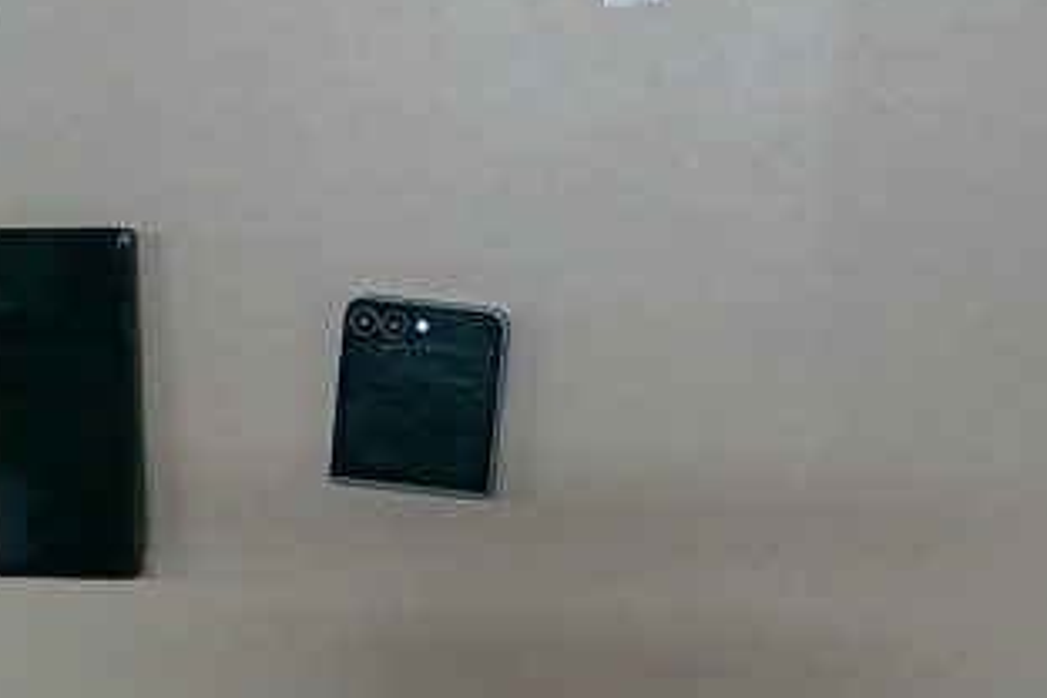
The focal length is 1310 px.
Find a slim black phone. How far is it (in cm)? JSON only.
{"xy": [52, 286], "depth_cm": 56.8}
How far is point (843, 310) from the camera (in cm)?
56.2
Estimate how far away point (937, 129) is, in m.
0.552
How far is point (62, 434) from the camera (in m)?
0.576
